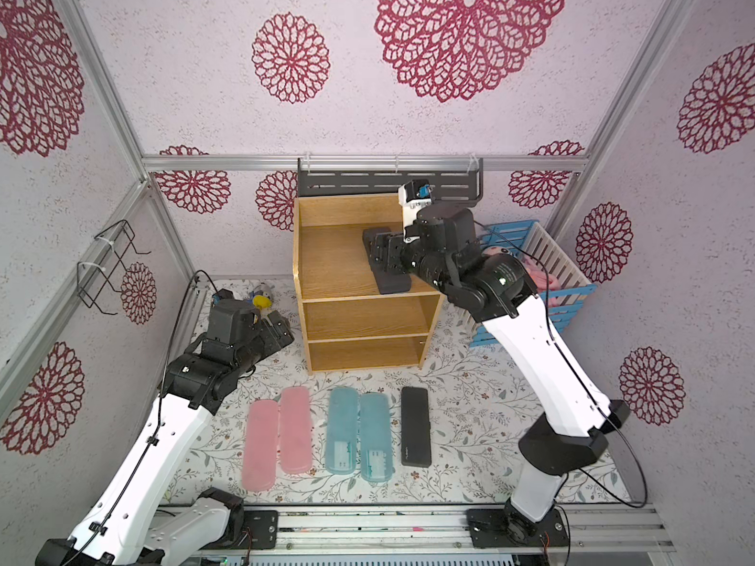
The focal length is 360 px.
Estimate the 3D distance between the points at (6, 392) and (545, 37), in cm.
120.7
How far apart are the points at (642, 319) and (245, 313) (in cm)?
88.2
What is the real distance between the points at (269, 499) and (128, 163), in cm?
90.4
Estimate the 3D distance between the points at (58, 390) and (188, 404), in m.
0.443
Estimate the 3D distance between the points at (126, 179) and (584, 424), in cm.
108.9
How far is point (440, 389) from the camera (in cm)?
97.1
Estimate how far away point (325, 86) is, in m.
0.824
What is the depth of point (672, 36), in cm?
73.0
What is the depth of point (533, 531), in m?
0.647
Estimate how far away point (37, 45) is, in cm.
64.8
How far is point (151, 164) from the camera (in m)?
0.948
